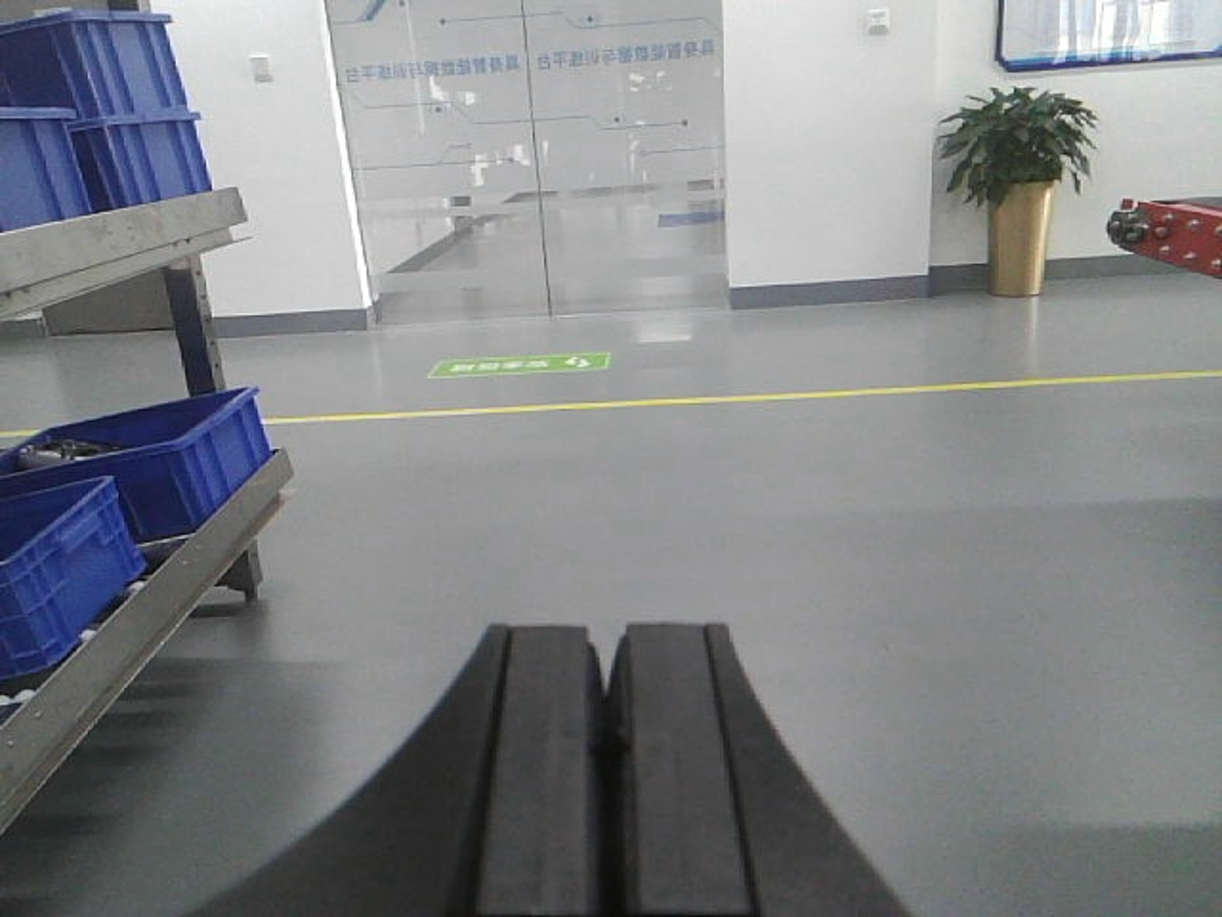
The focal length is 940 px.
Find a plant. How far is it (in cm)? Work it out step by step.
Location: (1020, 138)
Opposite edges: (1012, 90), (1024, 182)
Span in the image = sqrt((1024 - 1012)**2 + (182 - 90)**2) = 93 px
Actual span ~ 42.6 cm
Distance from the camera = focal length * actual span / span in the image = 940 * 42.6 / 93 = 430.6 cm
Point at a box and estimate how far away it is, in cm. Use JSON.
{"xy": [69, 554], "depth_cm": 131.5}
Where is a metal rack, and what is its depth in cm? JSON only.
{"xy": [52, 262], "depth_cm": 127.9}
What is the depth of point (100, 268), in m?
1.401
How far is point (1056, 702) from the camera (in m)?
1.567
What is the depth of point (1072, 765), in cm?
142.7
